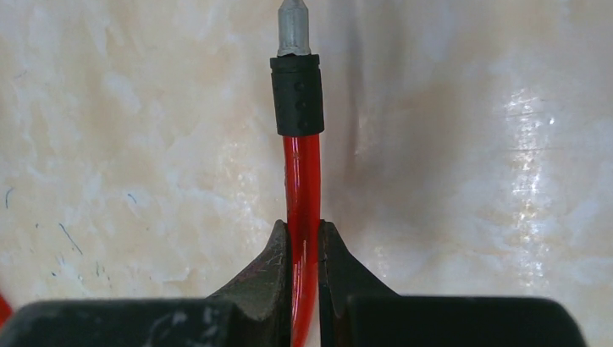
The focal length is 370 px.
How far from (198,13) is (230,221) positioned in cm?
9.7

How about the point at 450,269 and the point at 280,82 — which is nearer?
the point at 280,82

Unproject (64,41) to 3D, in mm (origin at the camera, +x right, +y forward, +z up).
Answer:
(-125, 194, 68)

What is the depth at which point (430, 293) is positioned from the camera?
156 mm

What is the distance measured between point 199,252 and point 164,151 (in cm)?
5.6

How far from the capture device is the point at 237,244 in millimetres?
188

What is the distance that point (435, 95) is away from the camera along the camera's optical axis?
0.135m

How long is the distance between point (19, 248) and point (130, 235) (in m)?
0.109

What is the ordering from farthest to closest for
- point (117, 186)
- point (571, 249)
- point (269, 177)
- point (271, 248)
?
point (117, 186), point (269, 177), point (571, 249), point (271, 248)

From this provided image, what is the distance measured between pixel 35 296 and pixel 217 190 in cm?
19.1

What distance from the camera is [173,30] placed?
16.9cm

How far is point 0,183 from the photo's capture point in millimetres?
247

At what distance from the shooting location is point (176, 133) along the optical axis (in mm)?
183

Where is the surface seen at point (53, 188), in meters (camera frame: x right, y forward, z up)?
(-0.155, 0.229, -0.009)

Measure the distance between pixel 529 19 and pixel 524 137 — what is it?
40 millimetres

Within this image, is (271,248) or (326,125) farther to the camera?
(326,125)

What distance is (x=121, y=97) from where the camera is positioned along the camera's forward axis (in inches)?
7.48

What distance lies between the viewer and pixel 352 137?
5.94 inches

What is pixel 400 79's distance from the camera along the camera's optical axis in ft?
0.453

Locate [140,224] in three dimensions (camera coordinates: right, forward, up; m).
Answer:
(-0.094, 0.209, -0.029)

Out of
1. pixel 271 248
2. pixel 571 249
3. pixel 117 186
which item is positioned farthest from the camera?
pixel 117 186

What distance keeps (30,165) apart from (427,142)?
0.771 ft

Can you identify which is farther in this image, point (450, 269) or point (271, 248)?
point (450, 269)
